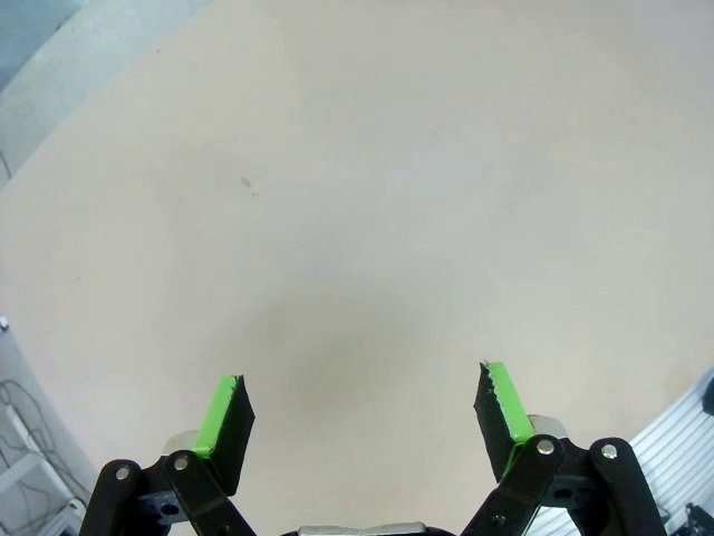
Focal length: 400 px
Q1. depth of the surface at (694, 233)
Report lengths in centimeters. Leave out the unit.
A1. 33.1

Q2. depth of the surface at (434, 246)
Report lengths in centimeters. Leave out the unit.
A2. 33.2

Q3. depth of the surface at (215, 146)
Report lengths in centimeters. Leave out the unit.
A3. 32.4

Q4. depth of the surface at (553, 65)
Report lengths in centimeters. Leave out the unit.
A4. 31.8

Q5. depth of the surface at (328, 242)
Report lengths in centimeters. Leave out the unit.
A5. 33.2

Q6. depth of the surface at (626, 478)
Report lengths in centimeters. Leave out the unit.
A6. 7.4

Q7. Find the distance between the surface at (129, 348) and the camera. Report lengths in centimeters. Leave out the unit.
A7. 34.0

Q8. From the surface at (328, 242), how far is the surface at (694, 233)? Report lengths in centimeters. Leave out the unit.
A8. 39.3

